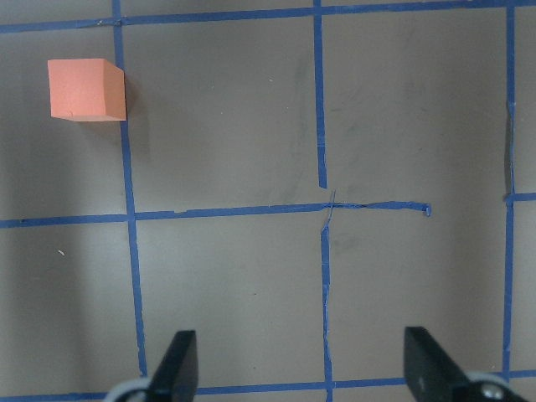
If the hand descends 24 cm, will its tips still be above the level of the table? yes
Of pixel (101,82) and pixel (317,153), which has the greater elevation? It's pixel (101,82).
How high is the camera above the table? It's 48.9 cm up.
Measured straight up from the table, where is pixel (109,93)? It's 4.5 cm up.
